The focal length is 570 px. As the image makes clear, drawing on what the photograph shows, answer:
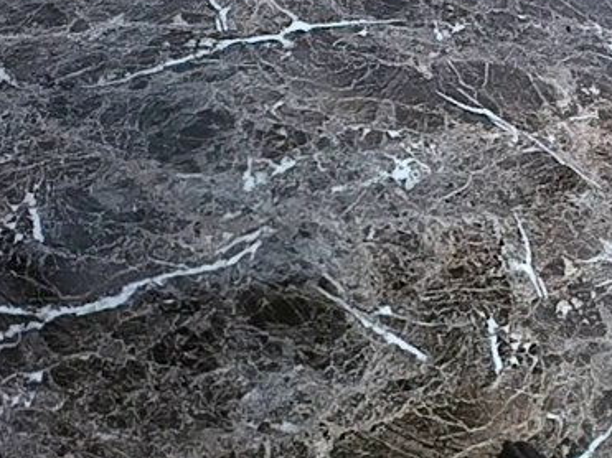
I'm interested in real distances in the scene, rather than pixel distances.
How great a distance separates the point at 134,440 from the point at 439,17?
1.493 ft

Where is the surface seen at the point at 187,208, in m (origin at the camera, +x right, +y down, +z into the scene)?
(-0.079, -0.013, 0.371)

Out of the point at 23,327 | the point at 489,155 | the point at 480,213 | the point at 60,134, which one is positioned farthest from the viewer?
the point at 489,155

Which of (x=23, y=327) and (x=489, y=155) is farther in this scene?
(x=489, y=155)

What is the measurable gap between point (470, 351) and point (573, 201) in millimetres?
173

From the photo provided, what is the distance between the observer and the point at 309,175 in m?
0.402

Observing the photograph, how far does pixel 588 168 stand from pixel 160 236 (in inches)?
14.51

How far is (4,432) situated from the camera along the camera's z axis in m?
0.281

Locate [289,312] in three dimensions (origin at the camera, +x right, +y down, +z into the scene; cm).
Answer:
(-1.0, 5.2, 35.3)

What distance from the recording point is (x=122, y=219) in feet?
1.173

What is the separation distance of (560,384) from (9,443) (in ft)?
1.176

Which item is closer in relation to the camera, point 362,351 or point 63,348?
point 63,348

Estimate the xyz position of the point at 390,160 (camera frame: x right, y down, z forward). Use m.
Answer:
(0.064, -0.051, 0.422)

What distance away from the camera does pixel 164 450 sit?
29.8 centimetres

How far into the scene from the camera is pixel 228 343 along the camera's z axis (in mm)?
336

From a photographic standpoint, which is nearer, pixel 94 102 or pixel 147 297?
pixel 147 297

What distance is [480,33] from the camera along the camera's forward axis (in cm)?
52.0

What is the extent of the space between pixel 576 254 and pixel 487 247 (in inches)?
3.31

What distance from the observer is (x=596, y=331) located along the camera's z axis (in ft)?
1.281

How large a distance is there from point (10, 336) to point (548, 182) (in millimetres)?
420

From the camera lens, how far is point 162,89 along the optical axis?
0.412 meters

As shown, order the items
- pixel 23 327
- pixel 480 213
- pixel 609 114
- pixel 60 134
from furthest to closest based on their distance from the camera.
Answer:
1. pixel 609 114
2. pixel 480 213
3. pixel 60 134
4. pixel 23 327

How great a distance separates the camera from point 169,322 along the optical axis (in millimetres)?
334
